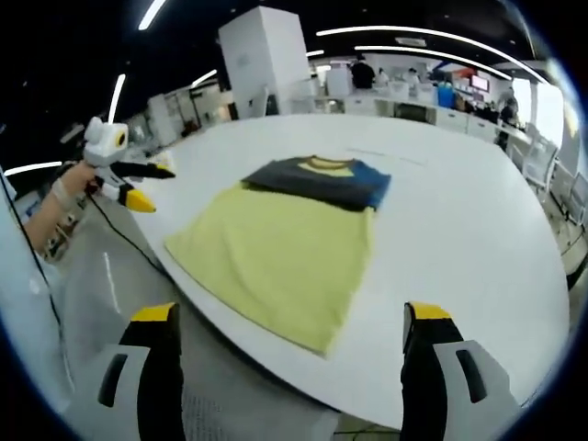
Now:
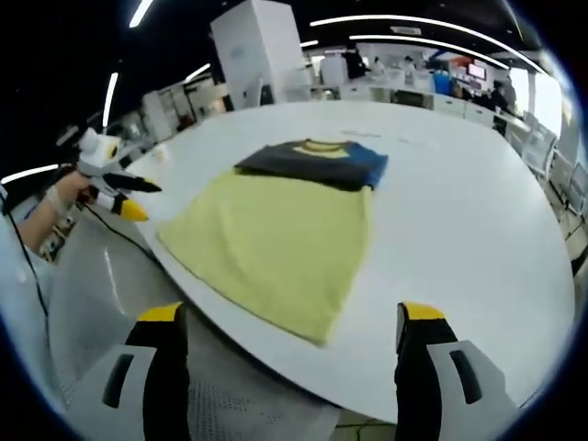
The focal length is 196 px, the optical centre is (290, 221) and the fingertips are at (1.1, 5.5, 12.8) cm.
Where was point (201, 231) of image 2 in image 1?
[208, 244]
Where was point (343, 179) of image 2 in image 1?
[346, 200]
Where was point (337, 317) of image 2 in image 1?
[339, 331]
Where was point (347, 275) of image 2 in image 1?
[348, 291]
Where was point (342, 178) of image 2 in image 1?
[346, 199]
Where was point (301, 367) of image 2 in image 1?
[306, 375]
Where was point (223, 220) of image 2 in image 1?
[229, 235]
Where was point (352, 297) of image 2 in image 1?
[352, 312]
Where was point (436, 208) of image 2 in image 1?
[435, 228]
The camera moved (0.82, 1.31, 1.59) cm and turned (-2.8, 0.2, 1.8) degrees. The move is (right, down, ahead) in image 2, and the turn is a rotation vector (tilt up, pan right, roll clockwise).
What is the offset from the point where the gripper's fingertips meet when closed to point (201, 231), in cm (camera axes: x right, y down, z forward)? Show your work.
Match in image 1: (208, 244)
Lens distortion: small
Corrected for the turn = (208, 244) rotated by (2.8, -0.2, -1.8) degrees = (208, 237)
Shift in x = 208 − 201 = 7 px, too small to triangulate
Depth ≈ 31.7 cm
Right of the camera ≈ -15.6 cm
Down from the camera ≈ 1.7 cm
From the fingertips = (right, down, depth) − fingertips = (-15.6, 1.7, 31.7) − (1.1, 5.5, 12.8) = (-16.7, -3.8, 18.9) cm
Between the fingers? no
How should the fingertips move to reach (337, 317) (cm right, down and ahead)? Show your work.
Match in image 1: (339, 331)
Lens distortion: too large to triangulate
Depth ≈ 17.3 cm
Right of the camera ≈ 4.7 cm
Down from the camera ≈ 9.5 cm
From the fingertips = (right, down, depth) − fingertips = (4.7, 9.5, 17.3) − (1.1, 5.5, 12.8) = (3.6, 4.0, 4.5) cm
Between the fingers? no
